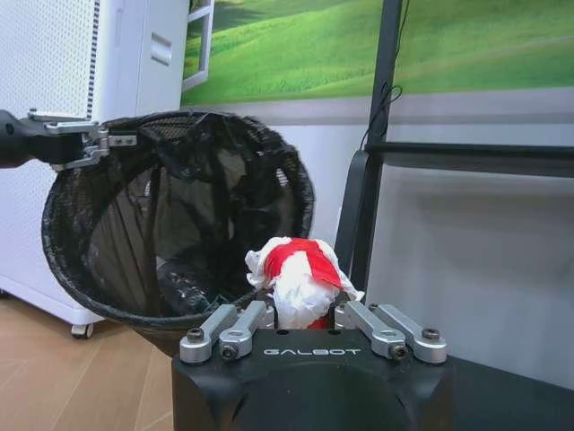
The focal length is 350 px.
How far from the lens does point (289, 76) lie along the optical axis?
119.3 centimetres

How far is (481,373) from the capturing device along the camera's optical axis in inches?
32.87

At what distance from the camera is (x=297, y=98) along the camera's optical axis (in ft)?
3.864

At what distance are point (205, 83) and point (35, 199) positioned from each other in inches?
28.89

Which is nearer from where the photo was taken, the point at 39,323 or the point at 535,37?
the point at 535,37

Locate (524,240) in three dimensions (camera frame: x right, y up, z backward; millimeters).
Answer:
(599, -53, -860)

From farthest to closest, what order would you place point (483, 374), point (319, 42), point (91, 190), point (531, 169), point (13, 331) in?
point (319, 42) > point (13, 331) > point (483, 374) > point (531, 169) > point (91, 190)

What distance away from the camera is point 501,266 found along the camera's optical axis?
884mm

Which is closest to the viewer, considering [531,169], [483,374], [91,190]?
[91,190]

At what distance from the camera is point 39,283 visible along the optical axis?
101.9 centimetres

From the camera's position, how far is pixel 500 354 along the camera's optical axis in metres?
0.885

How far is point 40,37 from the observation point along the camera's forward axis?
1003 mm

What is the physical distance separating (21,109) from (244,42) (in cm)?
76.3

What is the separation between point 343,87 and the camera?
3.590ft

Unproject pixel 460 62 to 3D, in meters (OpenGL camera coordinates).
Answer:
(0.476, 0.416, -0.927)

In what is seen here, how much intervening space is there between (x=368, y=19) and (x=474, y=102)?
0.411 m

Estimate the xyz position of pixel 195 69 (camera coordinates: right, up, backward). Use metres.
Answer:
(-0.347, 0.601, -1.410)

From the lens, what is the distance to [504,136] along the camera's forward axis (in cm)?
88.0

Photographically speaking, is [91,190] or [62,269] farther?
[91,190]

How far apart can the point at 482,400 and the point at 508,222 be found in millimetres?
428

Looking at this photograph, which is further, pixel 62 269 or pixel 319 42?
pixel 319 42

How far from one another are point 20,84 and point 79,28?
1.079 feet

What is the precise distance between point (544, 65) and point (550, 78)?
0.111 feet
